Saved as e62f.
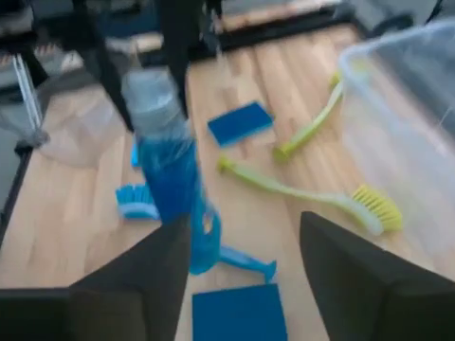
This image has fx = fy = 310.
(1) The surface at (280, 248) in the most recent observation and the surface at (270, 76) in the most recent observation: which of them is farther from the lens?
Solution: The surface at (270, 76) in the most recent observation.
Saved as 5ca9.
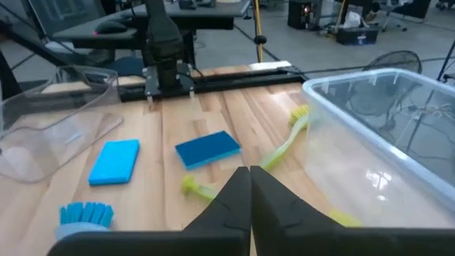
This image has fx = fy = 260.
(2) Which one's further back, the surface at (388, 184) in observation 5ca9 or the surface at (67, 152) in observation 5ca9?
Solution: The surface at (67, 152) in observation 5ca9.
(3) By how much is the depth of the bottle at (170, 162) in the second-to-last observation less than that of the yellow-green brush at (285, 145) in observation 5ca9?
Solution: 26.4 cm.
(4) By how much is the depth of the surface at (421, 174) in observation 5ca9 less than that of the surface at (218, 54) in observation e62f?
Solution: 49.6 cm.
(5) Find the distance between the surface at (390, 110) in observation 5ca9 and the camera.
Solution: 42.3 cm.
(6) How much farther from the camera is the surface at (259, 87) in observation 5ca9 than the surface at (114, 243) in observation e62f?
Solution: 26.8 cm.
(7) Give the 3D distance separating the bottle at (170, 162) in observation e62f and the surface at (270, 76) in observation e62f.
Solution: 49.5 cm.
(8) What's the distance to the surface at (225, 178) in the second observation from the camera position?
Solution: 41.6 cm.
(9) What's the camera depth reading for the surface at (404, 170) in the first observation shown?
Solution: 35.7 cm.
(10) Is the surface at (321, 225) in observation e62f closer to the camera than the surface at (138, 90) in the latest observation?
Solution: Yes.
